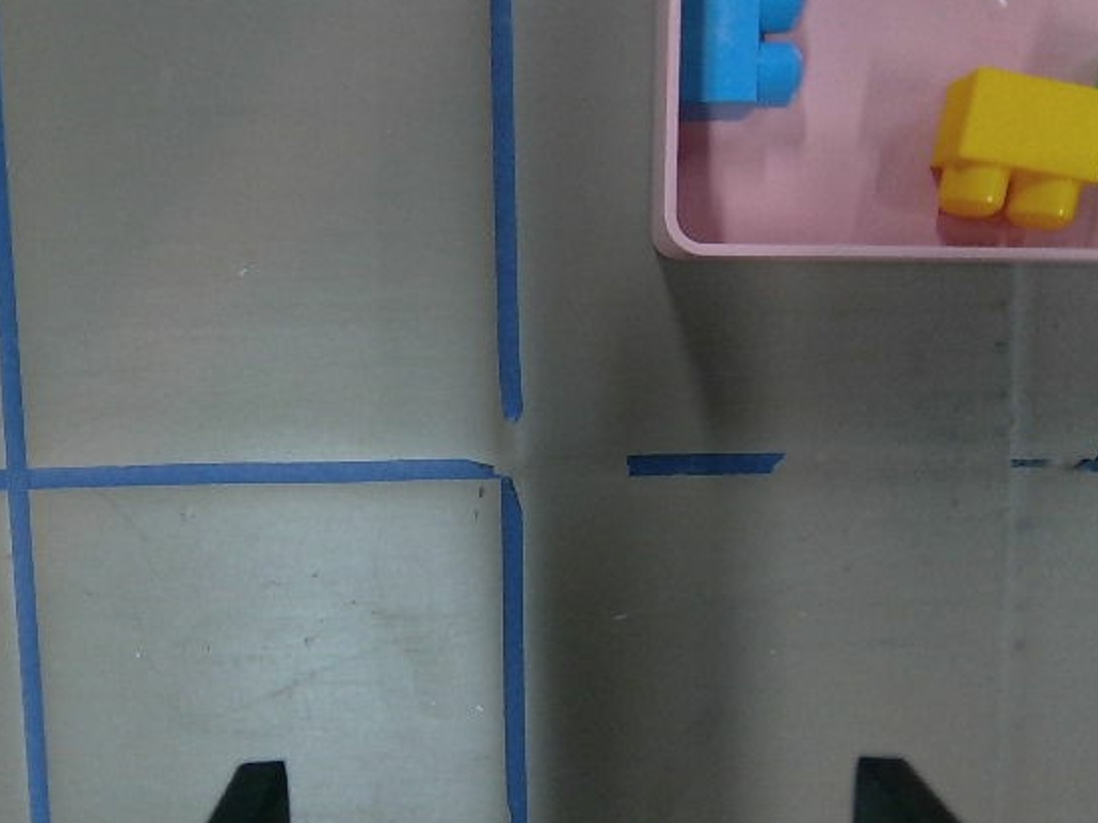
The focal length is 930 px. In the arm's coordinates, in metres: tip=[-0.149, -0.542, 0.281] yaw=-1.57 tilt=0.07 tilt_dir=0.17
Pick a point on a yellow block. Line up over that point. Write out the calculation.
Yellow block: at (1025, 138)
Going straight down, the gripper lands at: (542, 527)
Gap right in the image ≈ 0.208 m
Gap up in the image ≈ 0.170 m
Image right, in the arm's axes = (cos(yaw), sin(yaw)) = (cos(-1.57), sin(-1.57)) = (0.001, -1.000)
Image up, in the arm's axes = (-sin(yaw), cos(yaw)) = (1.000, 0.001)
Move = gap right × image right + gap up × image up = 0.208 × (0.001, -1.000) + 0.170 × (1.000, 0.001) = (0.170, -0.208) m
Goal = tip + move = (-0.149, -0.542) + (0.170, -0.208) = (0.021, -0.750) m
Distance to move = √(0.170² + (-0.208)²) = 0.269 m
Lined up to begin with (within 0.02 m)? 0.269 ≥ 0.02, so no
